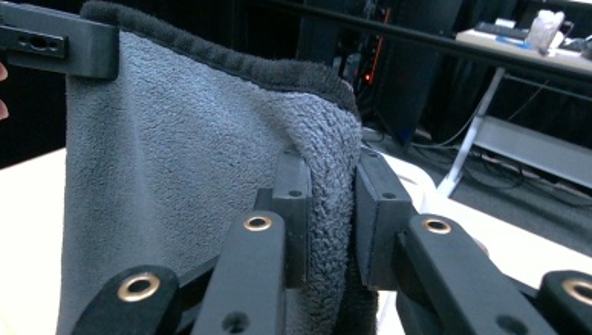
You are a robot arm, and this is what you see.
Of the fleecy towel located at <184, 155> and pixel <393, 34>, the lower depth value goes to the fleecy towel located at <184, 155>.
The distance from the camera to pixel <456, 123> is 190 centimetres.
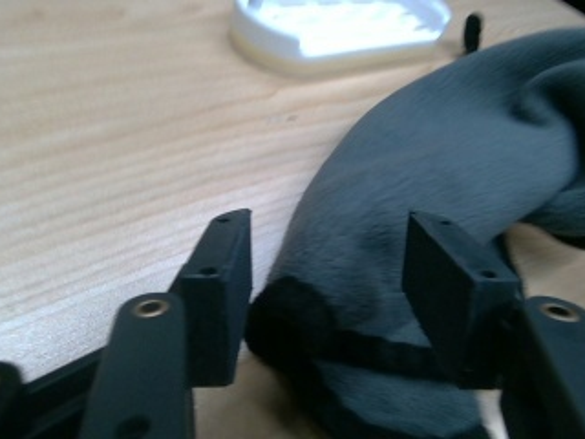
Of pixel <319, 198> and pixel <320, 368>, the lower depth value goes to pixel <320, 368>.
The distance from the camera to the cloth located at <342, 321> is 11 centimetres.
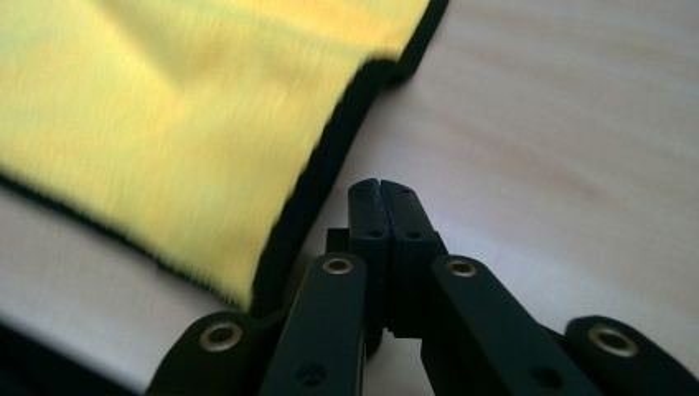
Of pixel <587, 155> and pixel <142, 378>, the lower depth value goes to pixel <142, 378>.
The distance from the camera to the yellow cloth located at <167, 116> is 15 centimetres.
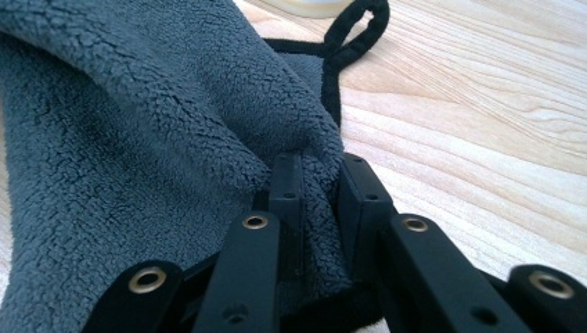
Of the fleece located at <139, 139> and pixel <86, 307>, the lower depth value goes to pixel <86, 307>.
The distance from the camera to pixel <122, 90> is 9 centimetres.
